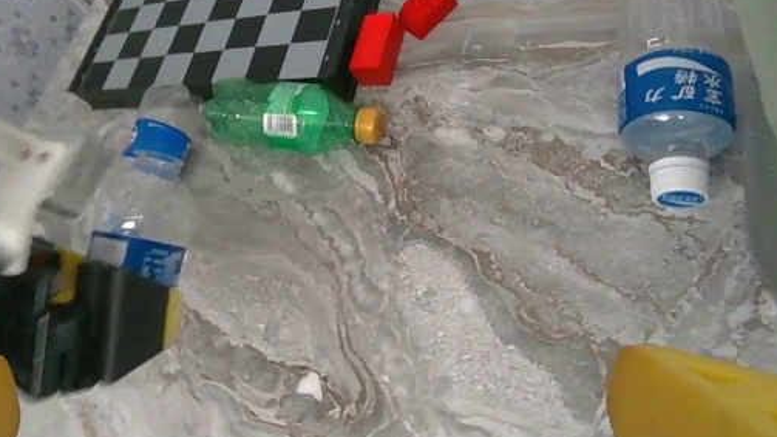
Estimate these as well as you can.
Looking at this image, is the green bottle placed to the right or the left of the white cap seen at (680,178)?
left

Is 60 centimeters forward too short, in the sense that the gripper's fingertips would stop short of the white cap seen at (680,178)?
no

